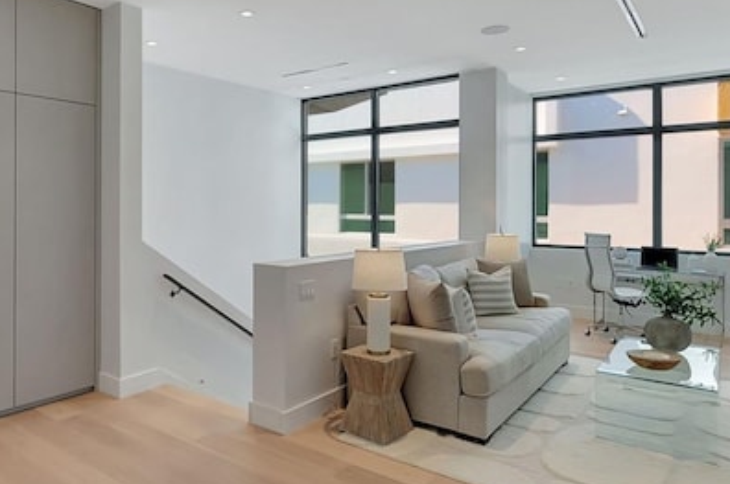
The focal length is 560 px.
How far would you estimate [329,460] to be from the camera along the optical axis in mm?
3124

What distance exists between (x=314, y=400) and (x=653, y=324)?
251cm

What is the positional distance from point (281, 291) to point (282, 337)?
0.95 ft

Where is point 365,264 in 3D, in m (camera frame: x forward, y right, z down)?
(3.56, -0.01, 0.14)

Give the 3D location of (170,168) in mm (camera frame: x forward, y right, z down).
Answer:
(6157, -2245, -847)

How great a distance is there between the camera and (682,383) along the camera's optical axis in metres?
3.79

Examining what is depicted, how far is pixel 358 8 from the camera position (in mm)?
4367

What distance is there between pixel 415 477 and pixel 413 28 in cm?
364

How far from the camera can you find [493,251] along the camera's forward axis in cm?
587

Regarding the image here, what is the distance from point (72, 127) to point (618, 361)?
429 cm

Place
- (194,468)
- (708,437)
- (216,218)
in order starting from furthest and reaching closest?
1. (216,218)
2. (708,437)
3. (194,468)

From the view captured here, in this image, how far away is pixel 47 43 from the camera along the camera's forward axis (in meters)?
3.68

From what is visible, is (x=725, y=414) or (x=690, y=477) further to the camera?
(x=725, y=414)

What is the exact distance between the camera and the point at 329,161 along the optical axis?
8331mm

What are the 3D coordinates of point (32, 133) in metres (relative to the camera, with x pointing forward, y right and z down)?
(3.61, -2.32, -0.76)

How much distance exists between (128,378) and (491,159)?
174 inches

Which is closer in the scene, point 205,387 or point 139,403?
point 139,403

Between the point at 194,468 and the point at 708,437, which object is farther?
the point at 708,437

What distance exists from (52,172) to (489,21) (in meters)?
3.66

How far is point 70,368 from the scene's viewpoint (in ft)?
12.8

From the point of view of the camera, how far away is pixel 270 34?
497 centimetres

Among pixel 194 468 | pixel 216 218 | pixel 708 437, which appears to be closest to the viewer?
pixel 194 468

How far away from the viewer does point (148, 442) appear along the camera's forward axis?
10.6 feet
